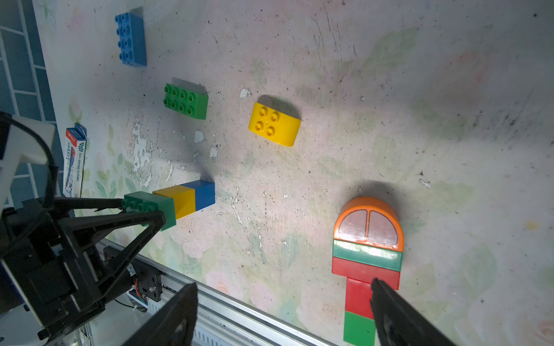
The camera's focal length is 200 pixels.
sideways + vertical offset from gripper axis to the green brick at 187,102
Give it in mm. In the end effector's frame, pointing the fingers straight at the green brick at 187,102 calls for a shift of 131mm to the left and 55mm up.
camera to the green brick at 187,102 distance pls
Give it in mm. The camera is 273mm from the green brick at 187,102.
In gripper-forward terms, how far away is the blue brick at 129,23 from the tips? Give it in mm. 299mm along the approach axis.
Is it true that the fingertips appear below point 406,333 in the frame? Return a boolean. False.
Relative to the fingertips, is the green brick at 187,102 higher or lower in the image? The green brick at 187,102 is higher in the image.
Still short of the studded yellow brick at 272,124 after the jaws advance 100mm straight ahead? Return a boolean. true
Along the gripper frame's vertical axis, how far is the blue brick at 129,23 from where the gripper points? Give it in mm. The gripper's vertical error to the blue brick at 129,23, expressed in its own frame, is 153mm up.
